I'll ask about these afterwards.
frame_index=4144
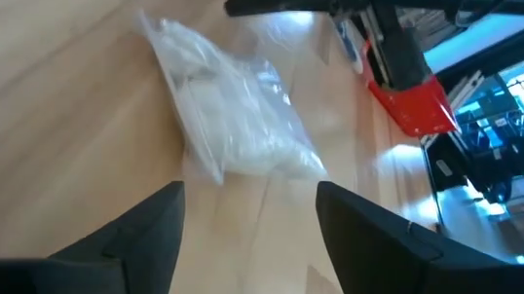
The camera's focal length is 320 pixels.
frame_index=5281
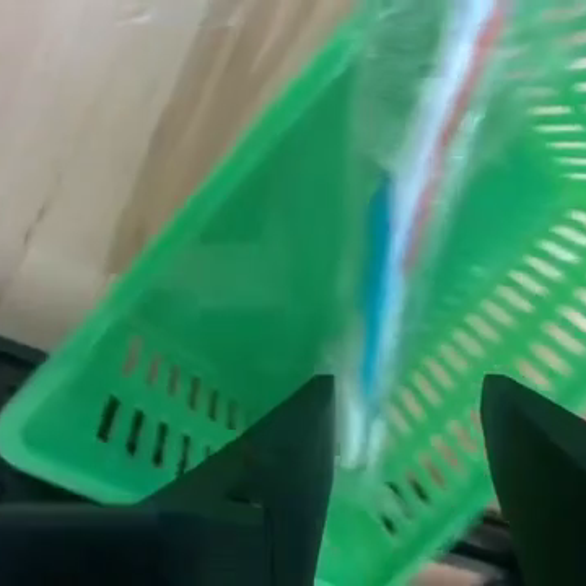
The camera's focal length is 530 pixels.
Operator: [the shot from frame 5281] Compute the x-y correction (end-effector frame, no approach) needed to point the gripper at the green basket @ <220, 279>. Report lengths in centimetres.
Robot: left 5.4, then up 0.8
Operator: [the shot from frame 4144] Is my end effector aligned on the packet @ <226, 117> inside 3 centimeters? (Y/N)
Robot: Y.
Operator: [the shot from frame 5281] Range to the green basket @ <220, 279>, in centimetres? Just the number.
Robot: 15.5
